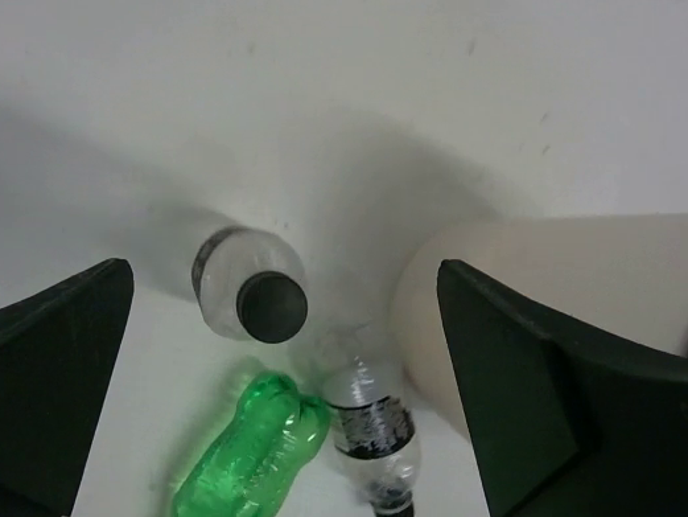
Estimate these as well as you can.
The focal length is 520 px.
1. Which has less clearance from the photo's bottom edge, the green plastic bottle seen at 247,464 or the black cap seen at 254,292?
The green plastic bottle
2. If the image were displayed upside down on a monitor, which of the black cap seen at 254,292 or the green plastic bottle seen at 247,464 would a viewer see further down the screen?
The black cap
